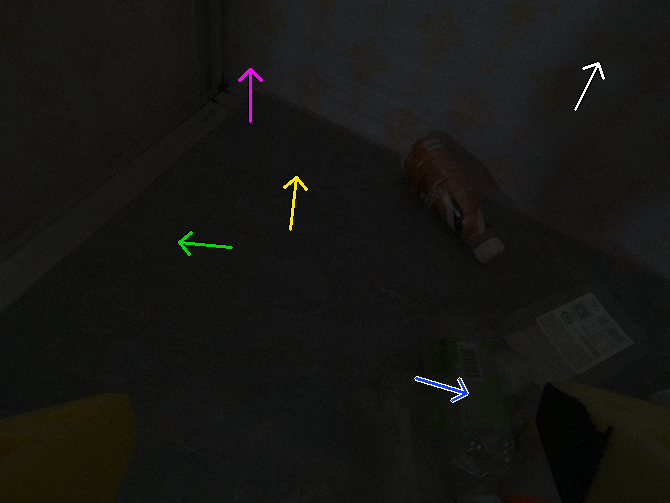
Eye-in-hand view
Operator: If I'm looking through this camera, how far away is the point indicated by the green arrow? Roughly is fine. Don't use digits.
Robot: Forty-two centimetres
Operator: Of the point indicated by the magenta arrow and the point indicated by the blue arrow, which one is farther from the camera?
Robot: The point indicated by the magenta arrow
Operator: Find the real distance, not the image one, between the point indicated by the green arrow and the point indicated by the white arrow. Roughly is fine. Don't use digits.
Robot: Forty-six centimetres
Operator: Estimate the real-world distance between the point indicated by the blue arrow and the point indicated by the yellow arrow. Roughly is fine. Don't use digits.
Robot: Thirty-one centimetres
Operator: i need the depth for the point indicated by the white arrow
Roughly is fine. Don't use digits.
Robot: Forty-one centimetres
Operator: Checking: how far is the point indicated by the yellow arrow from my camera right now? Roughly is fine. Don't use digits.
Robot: Fifty-one centimetres
